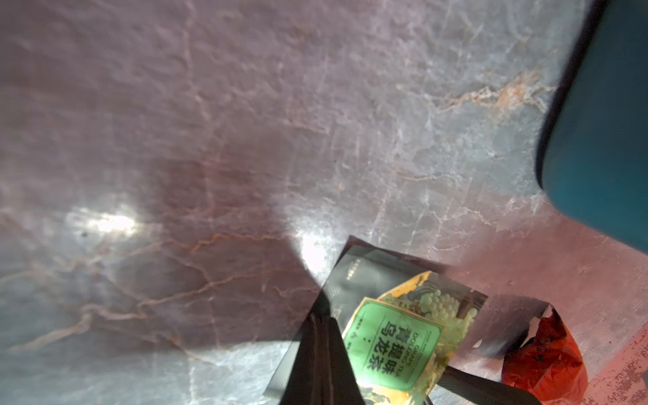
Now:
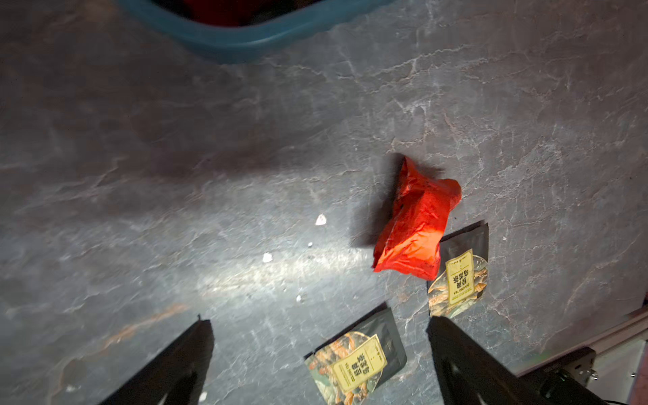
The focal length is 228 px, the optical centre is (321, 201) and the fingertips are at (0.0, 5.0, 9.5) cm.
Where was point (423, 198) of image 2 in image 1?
[579, 369]
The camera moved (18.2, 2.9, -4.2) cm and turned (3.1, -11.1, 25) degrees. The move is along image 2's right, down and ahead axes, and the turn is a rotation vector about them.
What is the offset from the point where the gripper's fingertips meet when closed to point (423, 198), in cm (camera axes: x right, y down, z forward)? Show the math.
Match in image 1: (579, 369)
Lens distortion: small
Without the rotation = (579, 369) rotated by (-3.1, 11.1, -25) degrees = (803, 264)
Shift in x = 803 - 423 = 380 px
Pixels from centre = 803 - 321 = 482 px
Depth = (focal length × move right - pixels from centre × move ahead) / shift = (228 × 18.2 - 482 × (-4.2)) / 380 = (4149.6 - (-2024.4)) / 380 = 6174 / 380 = 16.2 cm
Right of the camera = (x - centre x) × depth / focal length = (423 - 321) × 16.2 / 228 = 7.2 cm
Down from the camera = (y - centre y) × depth / focal length = (198 - 201) × 16.2 / 228 = -0.2 cm
From the fingertips = (right, down, depth) - fingertips = (7.2, -0.2, 16.2) - (0.0, 5.0, 9.5) = (7.2, -5.2, 6.7) cm
Between the fingers? no
